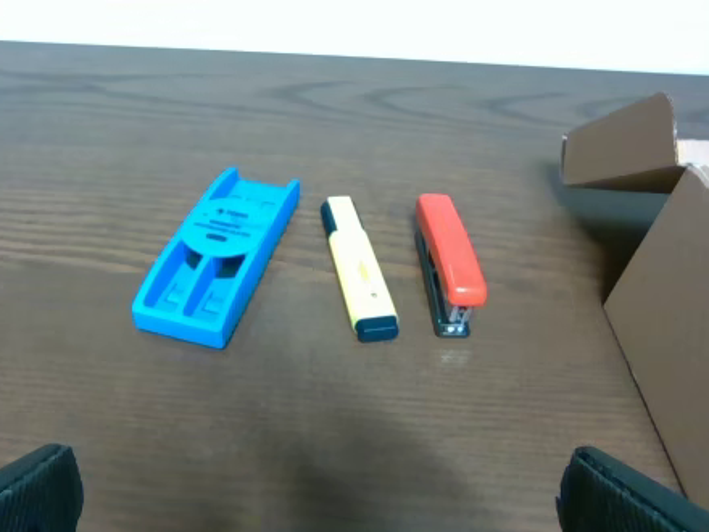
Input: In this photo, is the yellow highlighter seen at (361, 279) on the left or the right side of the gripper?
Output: Right.
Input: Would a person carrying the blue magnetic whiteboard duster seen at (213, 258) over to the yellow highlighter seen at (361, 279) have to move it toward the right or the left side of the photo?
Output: Right.
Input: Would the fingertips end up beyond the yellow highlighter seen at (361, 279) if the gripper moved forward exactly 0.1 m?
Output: Nope.
